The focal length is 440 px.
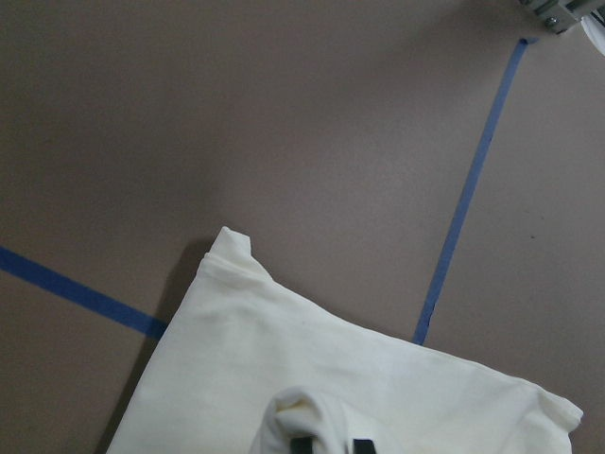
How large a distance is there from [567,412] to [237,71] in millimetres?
356

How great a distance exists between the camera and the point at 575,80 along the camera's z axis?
0.409 m

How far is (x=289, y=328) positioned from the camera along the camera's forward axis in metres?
0.274

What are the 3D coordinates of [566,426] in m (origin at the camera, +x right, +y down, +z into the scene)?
(0.207, 0.154, 0.343)

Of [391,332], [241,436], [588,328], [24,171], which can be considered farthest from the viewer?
[588,328]

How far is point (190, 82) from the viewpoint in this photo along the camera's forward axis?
27.2cm

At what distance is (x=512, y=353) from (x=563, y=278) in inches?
3.37

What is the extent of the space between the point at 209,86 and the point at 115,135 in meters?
0.065

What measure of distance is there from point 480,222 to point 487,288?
0.167ft

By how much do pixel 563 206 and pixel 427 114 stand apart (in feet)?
0.508

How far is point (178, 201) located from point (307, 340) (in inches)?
4.61

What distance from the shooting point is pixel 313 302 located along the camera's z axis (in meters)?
0.284

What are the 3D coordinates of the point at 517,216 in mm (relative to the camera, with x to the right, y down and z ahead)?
(177, -11, 362)

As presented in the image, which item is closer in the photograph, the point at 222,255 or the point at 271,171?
the point at 222,255

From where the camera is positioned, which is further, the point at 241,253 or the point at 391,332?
the point at 391,332

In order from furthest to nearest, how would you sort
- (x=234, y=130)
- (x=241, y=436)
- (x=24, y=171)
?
1. (x=234, y=130)
2. (x=241, y=436)
3. (x=24, y=171)

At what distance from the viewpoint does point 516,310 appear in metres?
0.349

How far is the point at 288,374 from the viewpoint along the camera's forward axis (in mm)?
271

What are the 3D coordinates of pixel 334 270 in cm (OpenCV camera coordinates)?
(2.1, 2.7, 29.3)

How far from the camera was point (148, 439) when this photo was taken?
235mm

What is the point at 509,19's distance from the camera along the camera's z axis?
0.384 m

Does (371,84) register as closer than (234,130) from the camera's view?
No

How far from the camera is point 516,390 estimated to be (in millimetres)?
332
